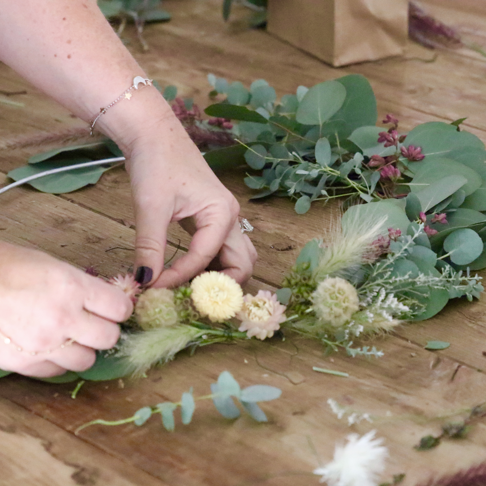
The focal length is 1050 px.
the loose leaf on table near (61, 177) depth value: 37.8 inches
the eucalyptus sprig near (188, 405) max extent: 5.2 inches
